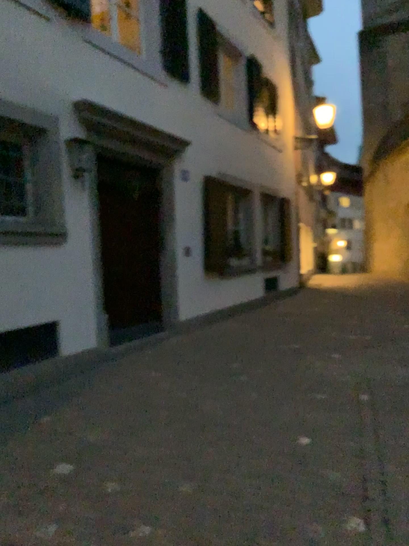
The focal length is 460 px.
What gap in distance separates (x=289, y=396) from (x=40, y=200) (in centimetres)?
294

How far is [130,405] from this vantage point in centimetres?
376

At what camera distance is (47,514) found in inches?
91.6

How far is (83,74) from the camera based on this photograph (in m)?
4.73

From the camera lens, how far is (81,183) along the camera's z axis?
186 inches

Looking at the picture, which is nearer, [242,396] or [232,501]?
[232,501]

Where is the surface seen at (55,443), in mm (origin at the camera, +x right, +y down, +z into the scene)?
(-1001, 1191, 3113)

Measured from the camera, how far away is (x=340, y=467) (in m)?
2.74

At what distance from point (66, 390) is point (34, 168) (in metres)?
2.10

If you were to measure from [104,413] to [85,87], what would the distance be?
323 cm

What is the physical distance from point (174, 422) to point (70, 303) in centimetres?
185

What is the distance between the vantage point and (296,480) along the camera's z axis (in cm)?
261

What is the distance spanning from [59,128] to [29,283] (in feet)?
5.11

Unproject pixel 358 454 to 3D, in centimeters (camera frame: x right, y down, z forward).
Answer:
(97, 118, 290)

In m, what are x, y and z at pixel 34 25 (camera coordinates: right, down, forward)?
(-1.55, -2.20, 4.20)

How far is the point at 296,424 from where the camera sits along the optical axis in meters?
3.37

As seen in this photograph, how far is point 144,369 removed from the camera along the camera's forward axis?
4777 millimetres

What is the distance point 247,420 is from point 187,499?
43.2 inches

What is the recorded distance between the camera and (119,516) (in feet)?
7.54
